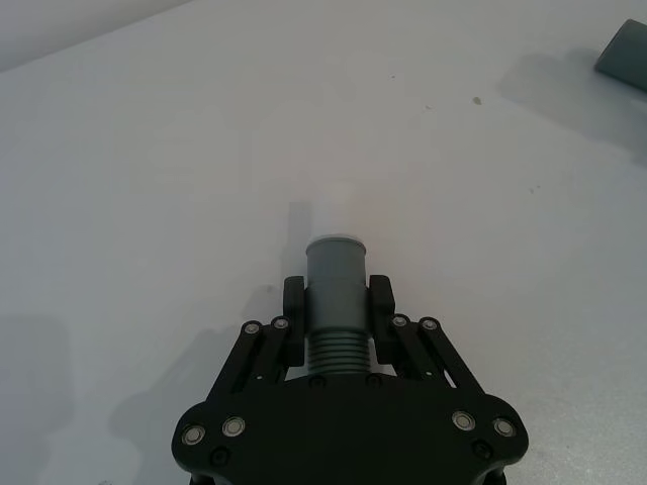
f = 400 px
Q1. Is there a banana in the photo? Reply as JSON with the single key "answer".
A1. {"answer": "no"}

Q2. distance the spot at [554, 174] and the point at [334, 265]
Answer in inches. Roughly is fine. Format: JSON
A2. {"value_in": 6}

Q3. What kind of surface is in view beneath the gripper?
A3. A plain, whitish flat surface

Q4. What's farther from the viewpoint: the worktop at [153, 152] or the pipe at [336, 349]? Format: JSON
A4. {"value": "worktop"}

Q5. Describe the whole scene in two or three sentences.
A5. A black two-fingered gripper holds a grey cylindrical part with a ridged section near the gripper's body. Below it is a pale, mostly empty surface with a few small specks and soft shadows. Part of another dark grey object shows at the top right corner.

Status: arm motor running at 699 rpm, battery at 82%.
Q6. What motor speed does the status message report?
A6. The motor speed is reported as 699 rpm.

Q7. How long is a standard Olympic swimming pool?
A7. 50 metres

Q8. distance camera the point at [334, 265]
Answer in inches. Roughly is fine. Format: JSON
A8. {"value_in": 6}

